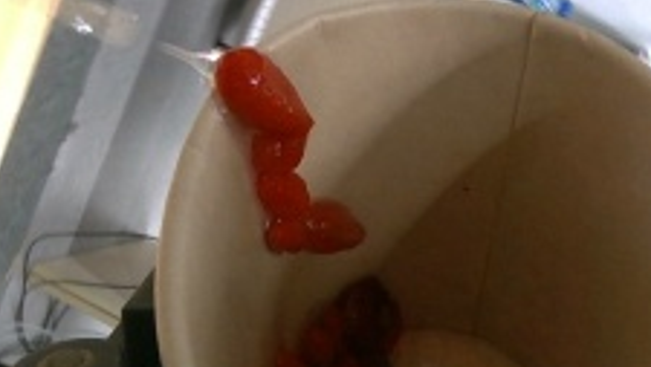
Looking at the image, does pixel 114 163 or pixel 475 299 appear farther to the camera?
pixel 114 163

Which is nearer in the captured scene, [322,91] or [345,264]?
[322,91]

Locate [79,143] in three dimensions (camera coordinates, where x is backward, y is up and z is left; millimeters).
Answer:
(-1598, 98, 597)

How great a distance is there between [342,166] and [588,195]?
4.5cm

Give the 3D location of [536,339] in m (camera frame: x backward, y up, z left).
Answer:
(-0.146, -0.038, -0.051)

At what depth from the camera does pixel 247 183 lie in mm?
93

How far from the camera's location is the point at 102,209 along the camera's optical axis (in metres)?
1.823

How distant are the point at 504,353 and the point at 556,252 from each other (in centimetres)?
4.6

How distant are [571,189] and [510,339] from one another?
0.195ft

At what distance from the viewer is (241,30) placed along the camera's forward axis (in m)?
2.018

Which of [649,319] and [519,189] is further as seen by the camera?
[519,189]

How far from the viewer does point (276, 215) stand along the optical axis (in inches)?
4.02

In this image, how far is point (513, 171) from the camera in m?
0.124

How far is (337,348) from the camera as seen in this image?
132 millimetres

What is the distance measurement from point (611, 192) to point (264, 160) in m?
0.056

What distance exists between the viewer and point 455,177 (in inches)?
5.19

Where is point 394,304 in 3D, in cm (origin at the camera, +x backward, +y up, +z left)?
(-15.8, -3.1, -1.8)

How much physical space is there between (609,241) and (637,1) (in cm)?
143.7

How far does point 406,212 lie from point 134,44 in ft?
5.273

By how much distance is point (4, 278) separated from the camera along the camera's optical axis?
156.4 cm

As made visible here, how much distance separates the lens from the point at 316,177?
0.116m

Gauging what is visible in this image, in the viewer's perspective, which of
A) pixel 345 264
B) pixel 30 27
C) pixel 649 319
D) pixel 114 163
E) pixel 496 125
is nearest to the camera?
pixel 649 319

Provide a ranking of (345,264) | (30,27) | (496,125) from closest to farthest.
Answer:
(496,125) < (345,264) < (30,27)
